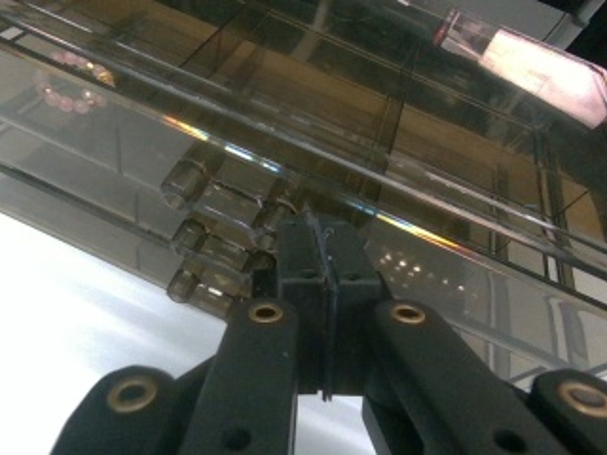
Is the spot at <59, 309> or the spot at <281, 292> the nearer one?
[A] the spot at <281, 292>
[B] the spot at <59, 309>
[A]
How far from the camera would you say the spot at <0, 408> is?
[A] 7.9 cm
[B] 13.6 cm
[B]
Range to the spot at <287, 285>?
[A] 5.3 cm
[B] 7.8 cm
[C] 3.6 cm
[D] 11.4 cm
[B]
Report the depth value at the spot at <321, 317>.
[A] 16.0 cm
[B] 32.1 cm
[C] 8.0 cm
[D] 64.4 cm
[C]
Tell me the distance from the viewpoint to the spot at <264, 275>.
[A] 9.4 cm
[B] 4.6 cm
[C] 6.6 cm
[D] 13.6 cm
[A]
